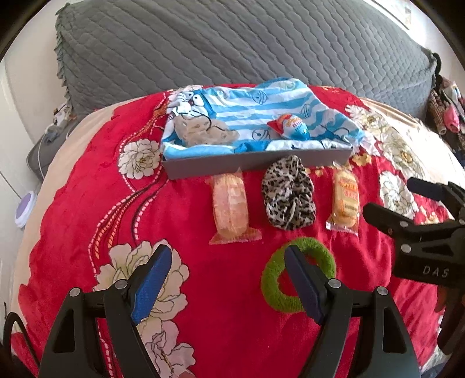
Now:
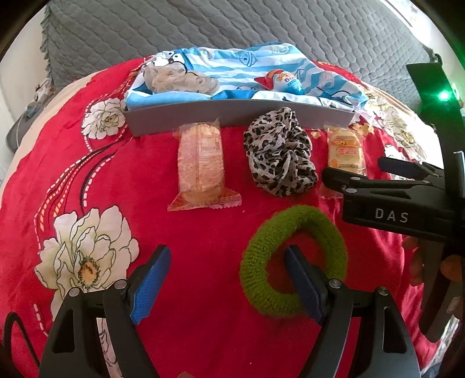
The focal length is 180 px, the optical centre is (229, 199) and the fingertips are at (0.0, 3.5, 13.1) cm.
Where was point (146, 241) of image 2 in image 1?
[194, 266]
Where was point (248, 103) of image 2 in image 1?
[263, 154]
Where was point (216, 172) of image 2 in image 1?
[243, 216]
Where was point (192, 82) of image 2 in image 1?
[217, 135]
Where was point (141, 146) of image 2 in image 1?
[178, 190]
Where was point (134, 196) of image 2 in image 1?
[180, 232]
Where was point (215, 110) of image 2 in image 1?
[237, 160]
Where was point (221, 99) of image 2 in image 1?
[242, 152]
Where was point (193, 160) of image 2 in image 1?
[225, 207]
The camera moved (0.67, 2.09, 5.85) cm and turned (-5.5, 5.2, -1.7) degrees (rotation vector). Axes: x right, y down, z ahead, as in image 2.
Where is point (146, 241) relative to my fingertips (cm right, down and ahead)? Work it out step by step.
Match in image 1: (194, 266)
Lens distortion: too large to triangulate
Depth by eye ≈ 12.5 cm
Right of the camera ≈ -6.4 cm
Down from the camera ≈ 3.2 cm
From the fingertips = (right, down, depth) − fingertips = (-6.4, 3.2, 12.5) − (0.0, 3.5, 13.1) = (-6.4, -0.3, -0.6) cm
Would closing now pinch that exact spot? no
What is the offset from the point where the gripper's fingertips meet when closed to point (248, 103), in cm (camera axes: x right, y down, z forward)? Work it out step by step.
Match in image 1: (263, 154)
Lens distortion: too large to triangulate
Depth by eye ≈ 17.4 cm
Right of the camera ≈ 2.0 cm
Down from the camera ≈ -10.3 cm
From the fingertips = (right, down, depth) − fingertips = (2.0, -10.3, 17.4) − (0.0, 3.5, 13.1) = (2.0, -13.8, 4.3) cm
Would closing now pinch that exact spot? no
